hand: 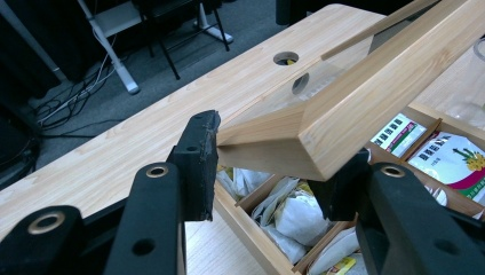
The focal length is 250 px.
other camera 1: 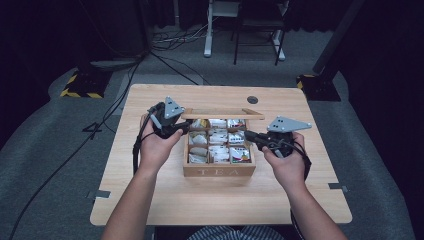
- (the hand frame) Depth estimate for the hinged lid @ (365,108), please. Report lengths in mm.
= 71
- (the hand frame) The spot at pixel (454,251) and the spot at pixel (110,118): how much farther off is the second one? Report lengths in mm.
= 1456
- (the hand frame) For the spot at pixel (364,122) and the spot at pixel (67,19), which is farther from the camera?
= spot at pixel (67,19)
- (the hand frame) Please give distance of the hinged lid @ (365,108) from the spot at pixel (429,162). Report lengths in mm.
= 208
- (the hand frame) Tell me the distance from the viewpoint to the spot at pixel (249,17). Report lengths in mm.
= 2140
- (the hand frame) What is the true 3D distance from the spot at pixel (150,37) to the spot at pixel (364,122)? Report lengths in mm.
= 2252
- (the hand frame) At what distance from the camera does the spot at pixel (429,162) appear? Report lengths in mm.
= 225
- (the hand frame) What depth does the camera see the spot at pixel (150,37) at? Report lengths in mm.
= 2017
